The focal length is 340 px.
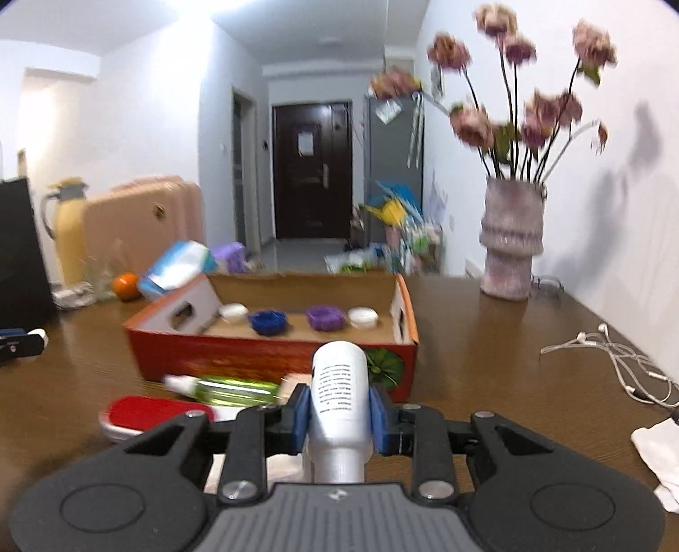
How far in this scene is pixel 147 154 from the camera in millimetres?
2661

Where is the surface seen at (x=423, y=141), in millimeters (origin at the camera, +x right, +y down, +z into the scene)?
(785, -1281, 2929)

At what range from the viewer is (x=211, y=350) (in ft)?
1.072

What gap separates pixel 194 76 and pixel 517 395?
128.93 inches

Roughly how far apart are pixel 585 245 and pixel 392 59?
141.77 inches

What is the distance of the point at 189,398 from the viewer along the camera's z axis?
12.74 inches

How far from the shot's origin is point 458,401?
1.062ft

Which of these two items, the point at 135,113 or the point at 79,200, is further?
the point at 135,113

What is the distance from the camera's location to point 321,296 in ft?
1.763

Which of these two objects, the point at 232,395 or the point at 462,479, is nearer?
the point at 462,479

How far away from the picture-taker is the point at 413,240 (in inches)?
83.73

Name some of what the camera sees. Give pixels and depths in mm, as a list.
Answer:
- white bottle (339,393): 124 mm
- open cardboard box (271,355): 321 mm

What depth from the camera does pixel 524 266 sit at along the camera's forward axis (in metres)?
0.596

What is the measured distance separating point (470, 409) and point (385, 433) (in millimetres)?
268

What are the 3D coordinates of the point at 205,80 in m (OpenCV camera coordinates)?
(-1.245, -1.878, 2.594)

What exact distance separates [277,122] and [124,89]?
248.8cm

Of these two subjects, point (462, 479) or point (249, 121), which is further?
point (249, 121)

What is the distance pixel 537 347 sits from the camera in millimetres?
427
